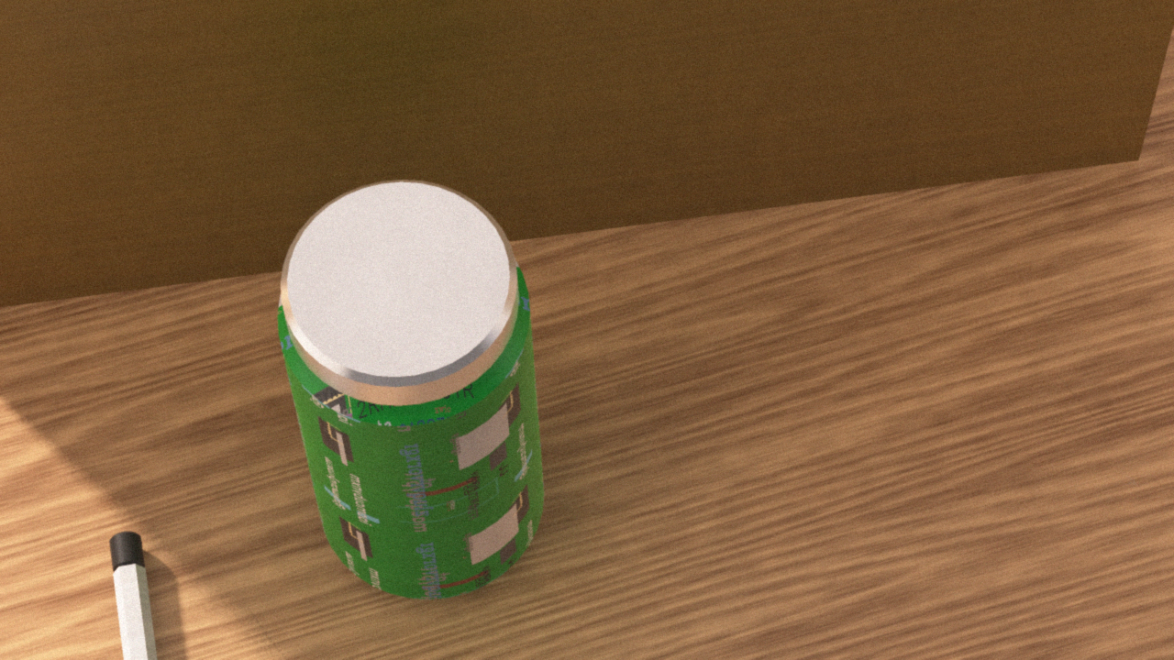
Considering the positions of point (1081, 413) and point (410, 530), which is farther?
point (1081, 413)

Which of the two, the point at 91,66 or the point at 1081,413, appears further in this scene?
the point at 1081,413

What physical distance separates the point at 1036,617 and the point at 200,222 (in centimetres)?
28.6

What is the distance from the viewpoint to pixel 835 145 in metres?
0.996

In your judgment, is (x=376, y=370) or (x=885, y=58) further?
(x=885, y=58)

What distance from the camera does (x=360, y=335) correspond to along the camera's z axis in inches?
33.16

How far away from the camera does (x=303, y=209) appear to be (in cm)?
98.6

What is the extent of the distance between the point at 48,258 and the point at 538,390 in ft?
0.524

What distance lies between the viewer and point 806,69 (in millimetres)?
954

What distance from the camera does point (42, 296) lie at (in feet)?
3.318

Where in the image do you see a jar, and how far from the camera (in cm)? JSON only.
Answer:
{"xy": [415, 387], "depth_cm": 83.8}

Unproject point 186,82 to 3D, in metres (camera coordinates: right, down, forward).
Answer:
(-0.116, -0.072, 0.915)

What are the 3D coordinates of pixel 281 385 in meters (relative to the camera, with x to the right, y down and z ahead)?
(-0.097, 0.018, 0.998)

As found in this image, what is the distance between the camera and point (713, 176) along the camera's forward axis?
1.002 m

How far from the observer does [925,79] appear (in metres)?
0.968

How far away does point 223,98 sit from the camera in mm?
924

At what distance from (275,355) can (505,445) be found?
0.454 feet

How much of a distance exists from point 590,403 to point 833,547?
90 mm
